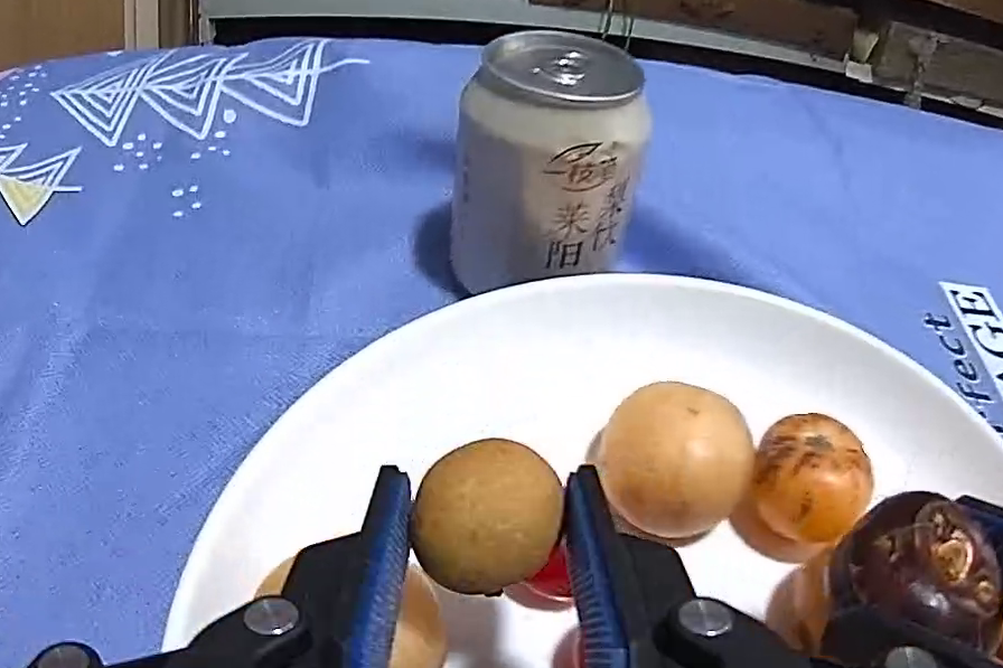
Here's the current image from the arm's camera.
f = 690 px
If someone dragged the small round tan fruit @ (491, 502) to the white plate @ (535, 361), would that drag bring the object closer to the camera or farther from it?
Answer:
farther
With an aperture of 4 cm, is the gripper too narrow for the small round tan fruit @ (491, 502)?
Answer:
no
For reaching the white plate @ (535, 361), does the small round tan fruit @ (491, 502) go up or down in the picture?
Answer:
up
